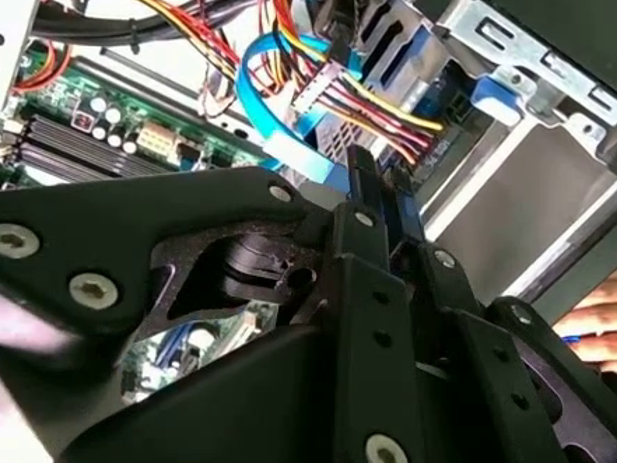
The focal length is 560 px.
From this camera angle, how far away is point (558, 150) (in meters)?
0.251

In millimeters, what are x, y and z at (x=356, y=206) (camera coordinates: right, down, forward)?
(11, -6, 126)

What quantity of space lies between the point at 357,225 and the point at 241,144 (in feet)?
0.788

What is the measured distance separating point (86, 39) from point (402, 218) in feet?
0.586

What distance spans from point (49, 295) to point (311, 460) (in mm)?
38

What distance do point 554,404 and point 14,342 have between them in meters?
0.094

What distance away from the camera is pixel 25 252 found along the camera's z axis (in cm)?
7.2

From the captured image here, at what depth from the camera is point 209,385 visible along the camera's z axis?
0.073 m

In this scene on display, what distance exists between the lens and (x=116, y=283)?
0.244 ft

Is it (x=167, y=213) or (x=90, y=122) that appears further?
(x=90, y=122)

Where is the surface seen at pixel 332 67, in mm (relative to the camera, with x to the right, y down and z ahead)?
(7, -48, 160)

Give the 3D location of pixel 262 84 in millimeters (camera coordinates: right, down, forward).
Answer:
(-23, -73, 274)

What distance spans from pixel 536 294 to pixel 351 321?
0.158 m

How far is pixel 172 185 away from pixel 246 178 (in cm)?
1.9

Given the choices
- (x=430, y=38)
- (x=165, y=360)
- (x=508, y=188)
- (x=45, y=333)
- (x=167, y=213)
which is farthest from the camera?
(x=165, y=360)

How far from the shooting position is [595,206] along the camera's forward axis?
20.0 centimetres

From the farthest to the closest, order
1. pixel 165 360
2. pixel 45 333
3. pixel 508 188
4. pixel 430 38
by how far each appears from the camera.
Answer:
pixel 165 360
pixel 508 188
pixel 430 38
pixel 45 333

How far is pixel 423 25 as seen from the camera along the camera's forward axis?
213 mm

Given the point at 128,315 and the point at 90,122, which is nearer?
the point at 128,315

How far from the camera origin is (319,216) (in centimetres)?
12.2

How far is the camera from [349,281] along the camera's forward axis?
0.306 feet

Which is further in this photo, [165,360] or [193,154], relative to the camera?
[165,360]

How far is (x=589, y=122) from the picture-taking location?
0.188 m
